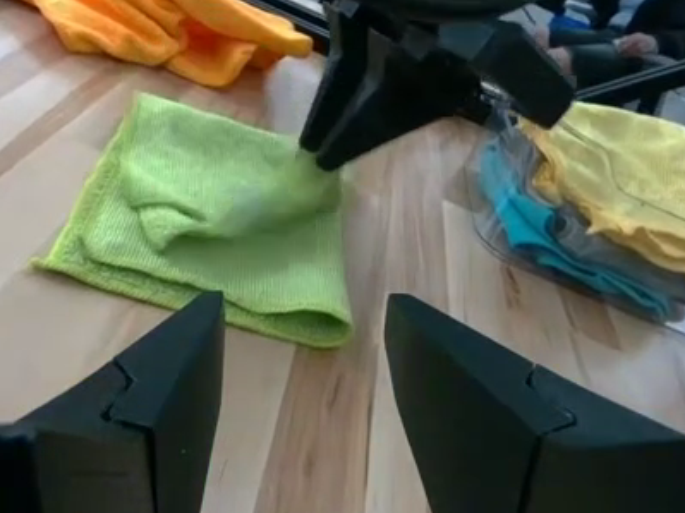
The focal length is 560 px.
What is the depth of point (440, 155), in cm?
50.8
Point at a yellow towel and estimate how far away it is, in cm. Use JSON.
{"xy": [641, 168], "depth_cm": 42.0}
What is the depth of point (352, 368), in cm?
27.9
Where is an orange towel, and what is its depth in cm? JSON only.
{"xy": [133, 6], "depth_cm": 42.8}
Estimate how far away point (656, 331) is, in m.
0.404
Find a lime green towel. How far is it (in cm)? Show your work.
Position in the image: (210, 205)
Edges: (86, 180), (340, 255)
Apparent size = √((340 - 86)² + (255 - 180)²) = 265 px
Physical size ≈ 15.3 cm
Distance = focal length × physical size / apparent size = 560 × 15.3 / 265 = 32.3 cm
